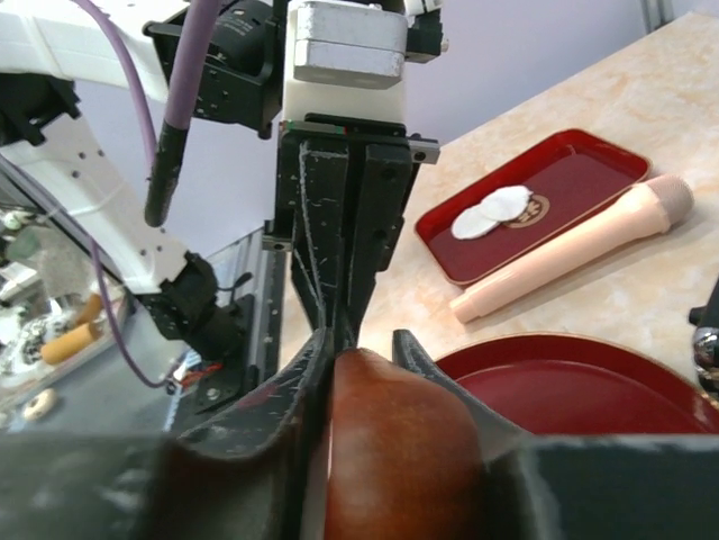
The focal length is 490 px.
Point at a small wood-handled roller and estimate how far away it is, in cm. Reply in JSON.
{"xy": [407, 475], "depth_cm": 6.2}
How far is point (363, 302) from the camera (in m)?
0.247
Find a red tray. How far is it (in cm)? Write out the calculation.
Pixel: (575, 169)
Opposite edges: (434, 256), (620, 147)
Span in the image = sqrt((620 - 434)^2 + (256 - 147)^2) = 216 px
Physical span: about 24.0 cm
Distance from the camera = focal length * physical span / span in the image = 490 * 24.0 / 216 = 54.4 cm
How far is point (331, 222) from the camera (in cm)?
23.4
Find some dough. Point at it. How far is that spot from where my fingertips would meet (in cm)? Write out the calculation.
Where the fingertips would meet: pixel (366, 340), depth: about 14.9 cm
Dough: pixel (502, 205), depth: about 58.2 cm
Ahead = object depth - fingertip depth = 58.2 - 14.9 = 43.3 cm
Right of the fingertips: about 15.2 cm
Down from the fingertips: about -10.2 cm
Straight-line distance = sqrt(ahead^2 + right^2 + down^2) = sqrt(43.3^2 + 15.2^2 + (-10.2)^2) = 47.0 cm
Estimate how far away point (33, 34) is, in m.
0.335
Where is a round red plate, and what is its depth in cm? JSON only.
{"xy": [569, 385], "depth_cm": 37.9}
